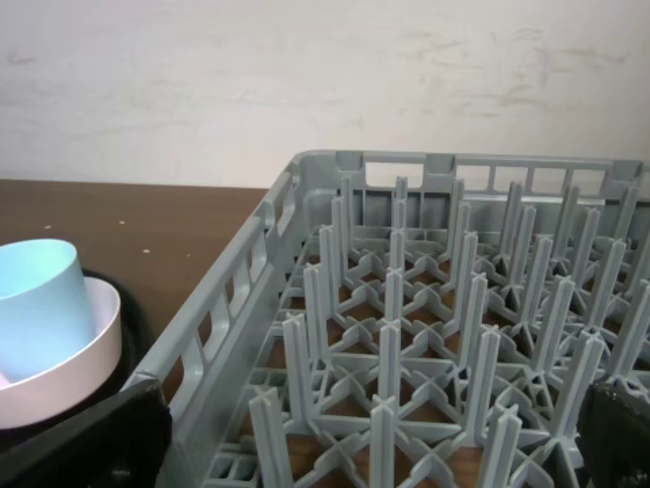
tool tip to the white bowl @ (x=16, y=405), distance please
The distance separating the white bowl @ (x=16, y=405) from the fingertips is 28.4 cm.
